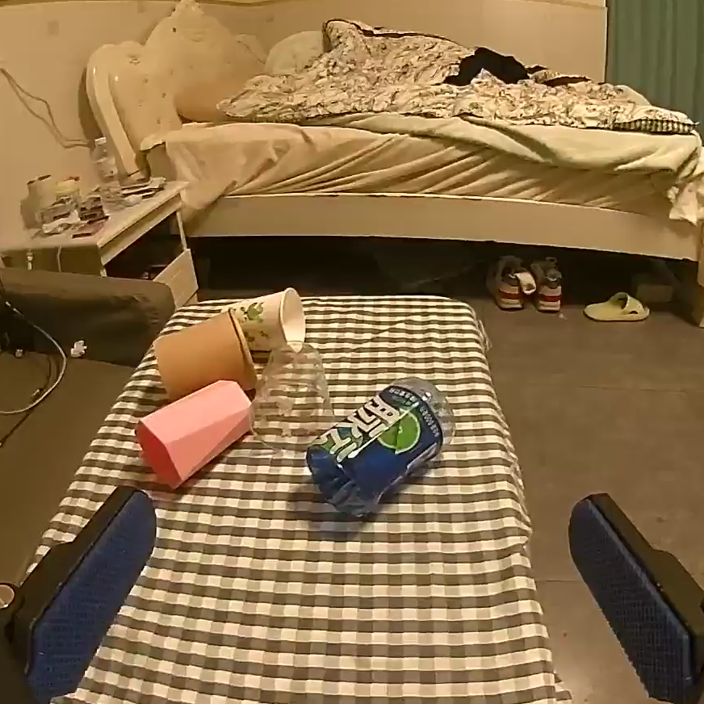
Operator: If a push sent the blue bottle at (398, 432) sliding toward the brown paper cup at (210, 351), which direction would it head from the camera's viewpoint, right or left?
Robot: Left.
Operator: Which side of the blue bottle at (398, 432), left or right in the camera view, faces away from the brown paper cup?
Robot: Right.
